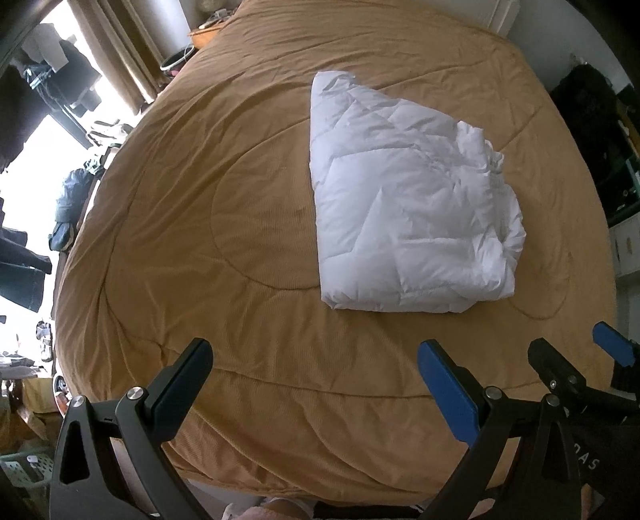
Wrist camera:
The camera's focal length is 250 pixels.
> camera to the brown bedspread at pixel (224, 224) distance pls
38.2 centimetres
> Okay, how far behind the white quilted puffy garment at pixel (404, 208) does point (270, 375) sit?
5.8 centimetres
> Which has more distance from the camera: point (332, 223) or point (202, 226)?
Point (202, 226)
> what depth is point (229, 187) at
39.8 centimetres
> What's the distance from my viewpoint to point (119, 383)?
30.2 centimetres
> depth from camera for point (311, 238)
37.2 centimetres
